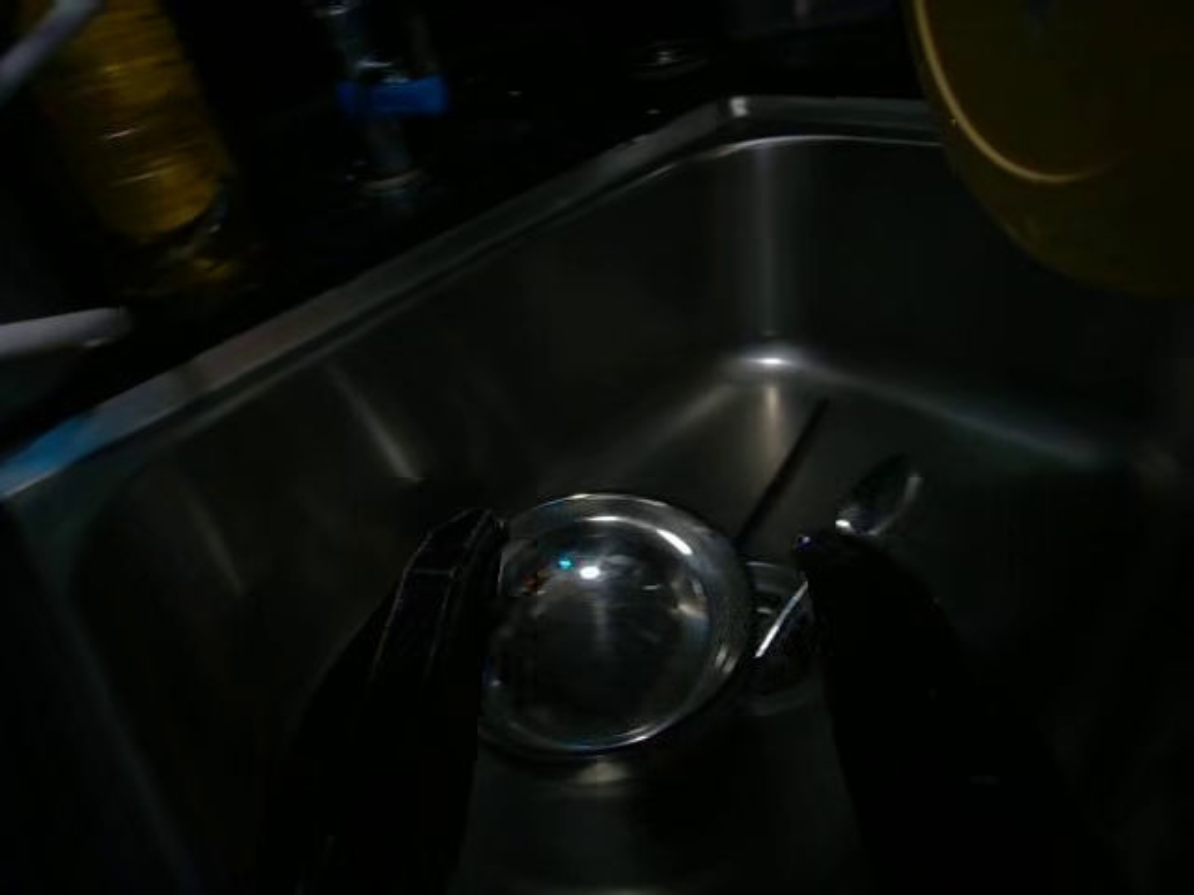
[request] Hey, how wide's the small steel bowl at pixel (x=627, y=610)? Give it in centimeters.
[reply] 13.4 cm
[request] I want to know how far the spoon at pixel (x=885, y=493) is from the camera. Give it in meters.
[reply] 0.442 m
